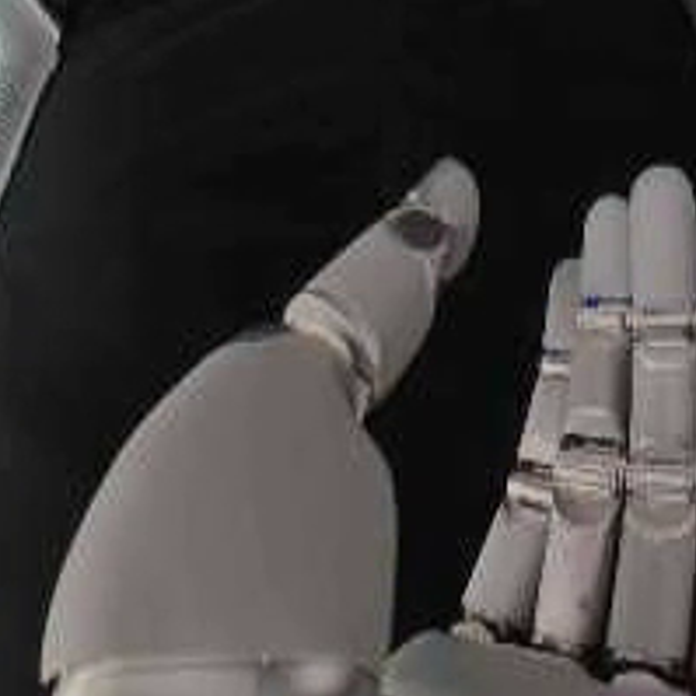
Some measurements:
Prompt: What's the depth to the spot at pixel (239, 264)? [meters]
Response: 0.719

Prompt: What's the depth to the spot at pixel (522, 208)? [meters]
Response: 0.553

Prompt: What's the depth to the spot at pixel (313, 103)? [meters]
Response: 0.748

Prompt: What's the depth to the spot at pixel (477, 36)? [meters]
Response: 0.653

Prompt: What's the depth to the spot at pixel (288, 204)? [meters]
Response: 0.708

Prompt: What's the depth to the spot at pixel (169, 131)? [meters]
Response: 0.898

